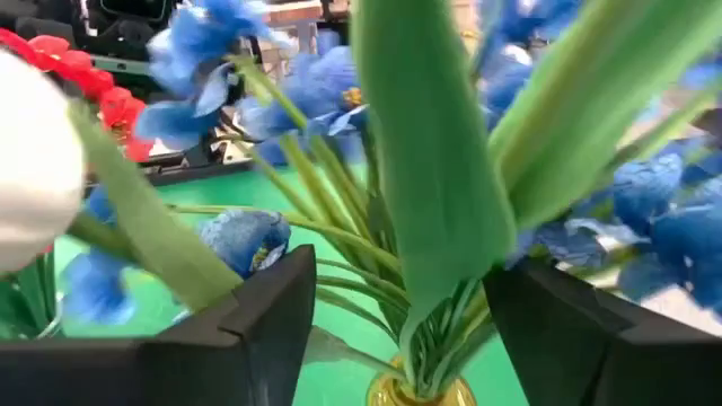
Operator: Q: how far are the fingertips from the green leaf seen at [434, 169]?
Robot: 1.5 inches.
